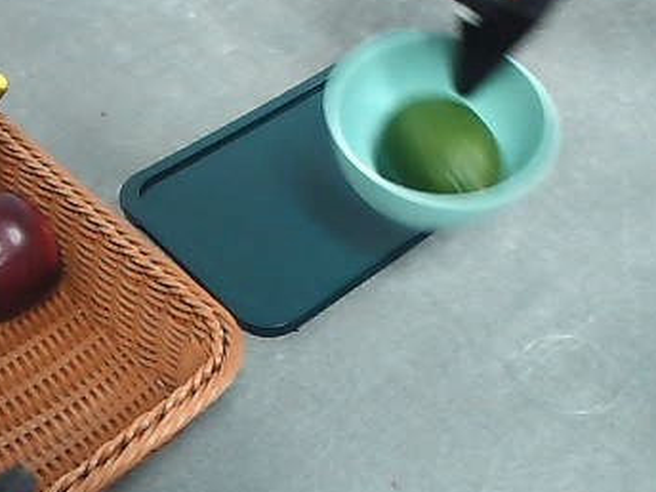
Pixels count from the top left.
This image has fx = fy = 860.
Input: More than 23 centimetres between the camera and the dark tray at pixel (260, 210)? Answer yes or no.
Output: Yes
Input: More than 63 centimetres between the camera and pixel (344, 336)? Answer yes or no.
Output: No
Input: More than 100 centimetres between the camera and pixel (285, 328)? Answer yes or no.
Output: No
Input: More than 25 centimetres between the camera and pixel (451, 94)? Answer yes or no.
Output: Yes
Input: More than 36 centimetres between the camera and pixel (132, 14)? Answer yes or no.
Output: Yes
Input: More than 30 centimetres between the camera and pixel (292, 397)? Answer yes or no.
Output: Yes
